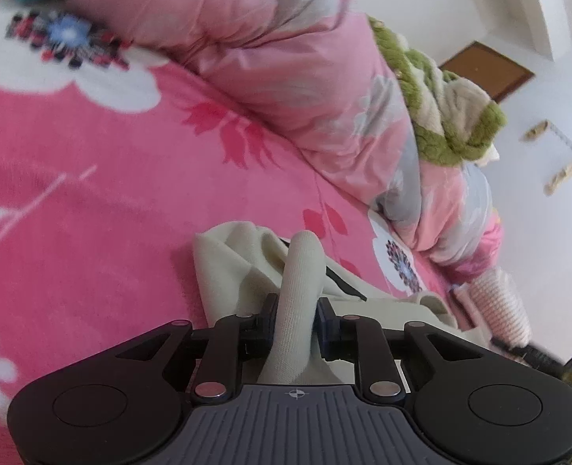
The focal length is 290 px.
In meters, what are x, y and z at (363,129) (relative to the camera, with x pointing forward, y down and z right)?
(0.397, -0.147, 0.110)

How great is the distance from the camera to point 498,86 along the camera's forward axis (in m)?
1.716

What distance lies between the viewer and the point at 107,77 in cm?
18.4

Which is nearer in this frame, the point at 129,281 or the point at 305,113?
the point at 129,281

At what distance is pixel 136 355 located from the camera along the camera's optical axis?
0.073 m

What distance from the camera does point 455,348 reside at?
0.073 m

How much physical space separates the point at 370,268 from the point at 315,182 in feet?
0.464

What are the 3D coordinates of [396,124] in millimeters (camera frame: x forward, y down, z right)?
(407, -166, 166)

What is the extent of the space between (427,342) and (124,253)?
0.132 meters

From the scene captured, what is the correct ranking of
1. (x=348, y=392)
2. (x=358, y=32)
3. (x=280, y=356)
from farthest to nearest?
1. (x=358, y=32)
2. (x=280, y=356)
3. (x=348, y=392)

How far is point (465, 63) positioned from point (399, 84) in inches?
100.99

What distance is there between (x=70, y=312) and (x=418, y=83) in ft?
1.710

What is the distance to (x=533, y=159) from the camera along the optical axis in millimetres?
1401

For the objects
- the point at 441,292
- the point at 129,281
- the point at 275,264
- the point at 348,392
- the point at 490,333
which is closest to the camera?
the point at 348,392

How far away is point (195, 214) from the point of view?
0.618 ft

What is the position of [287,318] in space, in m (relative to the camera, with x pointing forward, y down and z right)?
(0.104, 0.031, 0.001)

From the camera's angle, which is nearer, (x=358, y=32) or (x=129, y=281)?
(x=129, y=281)

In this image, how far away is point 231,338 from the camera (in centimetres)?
8.4

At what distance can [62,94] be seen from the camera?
138mm

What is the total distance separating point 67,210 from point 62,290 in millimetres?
41

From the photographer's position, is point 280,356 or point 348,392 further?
point 280,356

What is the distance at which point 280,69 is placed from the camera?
29.3 centimetres

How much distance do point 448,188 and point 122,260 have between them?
1.853 feet
